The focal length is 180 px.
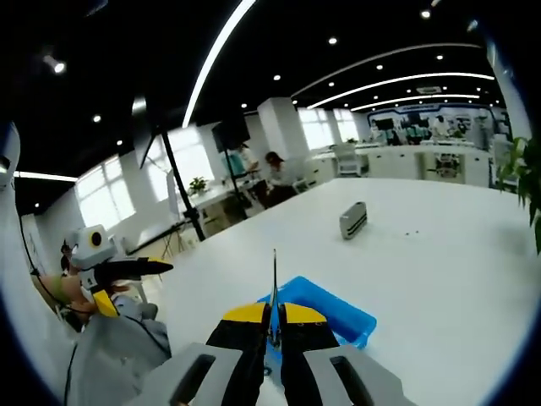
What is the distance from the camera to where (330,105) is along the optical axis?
16.660ft

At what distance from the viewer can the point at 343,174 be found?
2.86 m

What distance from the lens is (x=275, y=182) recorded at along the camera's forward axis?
93.11 inches

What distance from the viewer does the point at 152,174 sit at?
3426mm

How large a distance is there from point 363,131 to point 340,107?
4.197 feet

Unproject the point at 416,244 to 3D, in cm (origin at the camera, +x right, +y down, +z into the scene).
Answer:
(34.5, 6.5, 32.4)

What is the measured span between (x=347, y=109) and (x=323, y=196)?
652.6 centimetres

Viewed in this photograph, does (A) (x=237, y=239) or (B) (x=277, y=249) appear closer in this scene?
(B) (x=277, y=249)

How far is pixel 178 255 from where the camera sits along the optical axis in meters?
0.67

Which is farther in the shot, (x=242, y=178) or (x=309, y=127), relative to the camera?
(x=309, y=127)

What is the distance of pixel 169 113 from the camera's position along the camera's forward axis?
289.5 centimetres

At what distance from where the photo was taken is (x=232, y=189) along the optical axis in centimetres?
217.9

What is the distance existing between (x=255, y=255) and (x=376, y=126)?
18.330 ft

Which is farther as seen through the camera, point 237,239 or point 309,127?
point 309,127

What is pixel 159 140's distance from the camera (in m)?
3.39

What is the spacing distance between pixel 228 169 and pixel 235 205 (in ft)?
3.07

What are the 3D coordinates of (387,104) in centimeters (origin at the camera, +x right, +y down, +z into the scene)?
(394.0, -386.6, 426.4)
